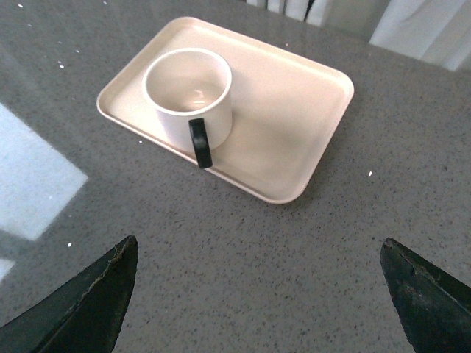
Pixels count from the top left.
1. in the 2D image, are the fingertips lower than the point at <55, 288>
no
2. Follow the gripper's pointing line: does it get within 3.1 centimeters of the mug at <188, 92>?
no
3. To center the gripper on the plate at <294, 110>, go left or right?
right
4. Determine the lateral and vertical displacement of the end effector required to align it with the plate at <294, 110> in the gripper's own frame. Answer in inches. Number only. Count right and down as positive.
2.8, 1.9
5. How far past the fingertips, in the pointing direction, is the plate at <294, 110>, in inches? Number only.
12.3
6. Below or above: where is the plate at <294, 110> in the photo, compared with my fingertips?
above
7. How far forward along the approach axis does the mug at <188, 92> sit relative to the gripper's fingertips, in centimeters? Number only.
30.9
